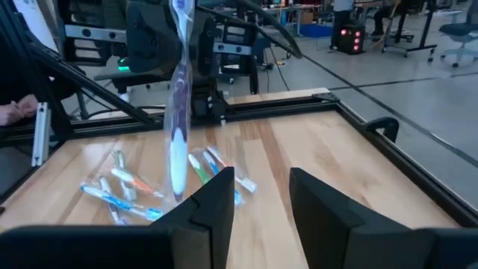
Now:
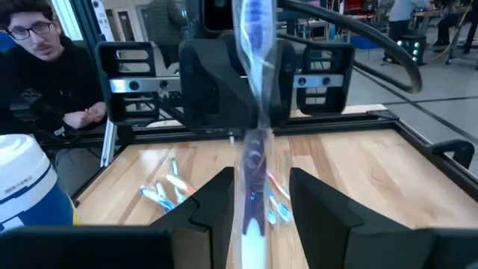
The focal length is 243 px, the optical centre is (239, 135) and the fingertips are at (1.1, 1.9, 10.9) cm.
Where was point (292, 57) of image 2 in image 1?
[212, 26]
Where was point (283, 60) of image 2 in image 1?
[205, 28]
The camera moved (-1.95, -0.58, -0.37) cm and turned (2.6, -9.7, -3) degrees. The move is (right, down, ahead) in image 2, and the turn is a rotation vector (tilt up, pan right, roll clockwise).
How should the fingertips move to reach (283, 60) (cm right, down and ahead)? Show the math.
Same point in image 1: (205, 28)
Lens distortion: small
With the camera's turn undone = (205, 28) rotated by (-2.6, 9.7, 3) degrees = (252, 41)
Parallax in x = 252 - 283 = -31 px
Pixels from centre = 252 - 239 = 13 px
Depth = (focal length * move right - pixels from centre * move ahead) / parallax = (243 * (-1.95) - 13 * (-0.37)) / (-31) = (-473.85 - (-4.81)) / (-31) = -469.04 / (-31) = 15.1 cm
Right of the camera = (x - centre x) * depth / focal length = (283 - 239) * 15.1 / 243 = 2.7 cm
Down from the camera = (y - centre y) * depth / focal length = (60 - 135) * 15.1 / 243 = -4.7 cm
From the fingertips = (right, down, depth) - fingertips = (2.7, -4.7, 15.1) - (1.1, 1.9, 10.9) = (1.6, -6.6, 4.2) cm
Between the fingers? no
